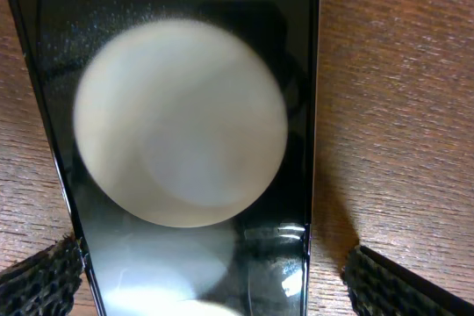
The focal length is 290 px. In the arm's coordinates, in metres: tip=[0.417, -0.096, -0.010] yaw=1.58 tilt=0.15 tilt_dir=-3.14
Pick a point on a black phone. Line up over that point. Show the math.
Black phone: at (225, 268)
Spot straight below the gripper: (216, 259)
Offset right in the picture ≈ 0.003 m
Offset up in the picture ≈ -0.004 m
Picture right, in the arm's axes = (cos(yaw), sin(yaw)) = (cos(1.58), sin(1.58)) = (-0.009, 1.000)
Picture up, in the arm's axes = (-sin(yaw), cos(yaw)) = (-1.000, -0.009)
Move = offset right × picture right + offset up × picture up = 0.003 × (-0.009, 1.000) + (-0.004) × (-1.000, -0.009) = (0.004, 0.003) m
New position = tip + move = (0.417, -0.096) + (0.004, 0.003) = (0.421, -0.093) m
Length of the move = √(0.004² + 0.003²) = 0.005 m
Lined up already (within 0.02 m)? 0.005 < 0.02, so yes
